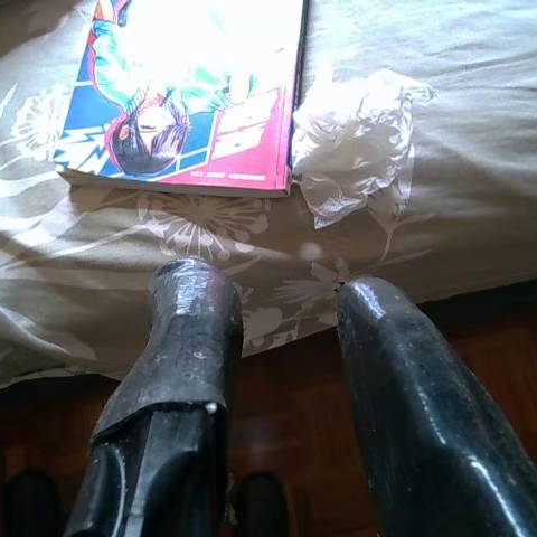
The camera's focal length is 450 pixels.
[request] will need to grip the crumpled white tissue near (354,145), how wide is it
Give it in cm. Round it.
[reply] The crumpled white tissue near (354,145): about 7 centimeters.
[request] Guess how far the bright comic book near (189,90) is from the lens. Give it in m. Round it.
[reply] Estimated at 0.30 meters.
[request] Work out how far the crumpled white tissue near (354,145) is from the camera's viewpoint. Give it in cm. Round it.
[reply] It's about 29 centimeters away.
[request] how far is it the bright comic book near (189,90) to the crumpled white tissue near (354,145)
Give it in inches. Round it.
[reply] The distance is about 5 inches.
